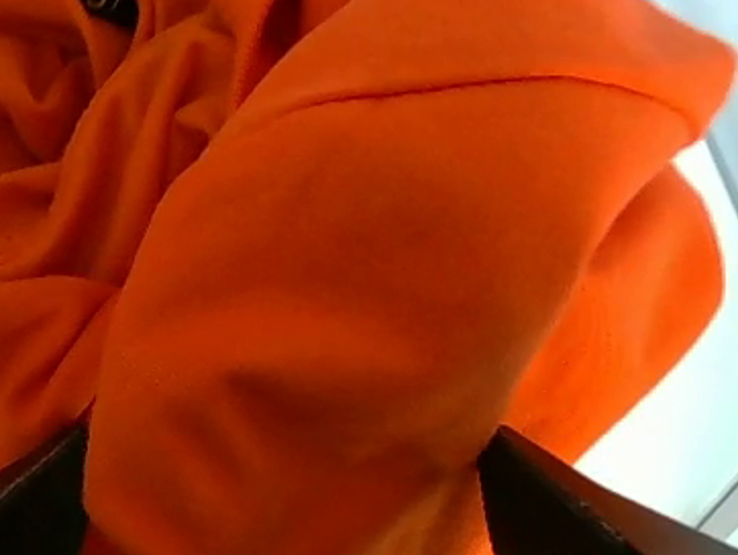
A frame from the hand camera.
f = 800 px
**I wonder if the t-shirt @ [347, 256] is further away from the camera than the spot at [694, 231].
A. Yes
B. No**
B. No

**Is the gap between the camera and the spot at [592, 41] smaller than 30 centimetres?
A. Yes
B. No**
A. Yes

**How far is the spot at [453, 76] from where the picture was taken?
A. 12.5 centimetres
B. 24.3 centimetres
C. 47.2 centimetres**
A. 12.5 centimetres

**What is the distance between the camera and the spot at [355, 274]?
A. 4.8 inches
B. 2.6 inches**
A. 4.8 inches

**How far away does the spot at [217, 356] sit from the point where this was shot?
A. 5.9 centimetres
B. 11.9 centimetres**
B. 11.9 centimetres

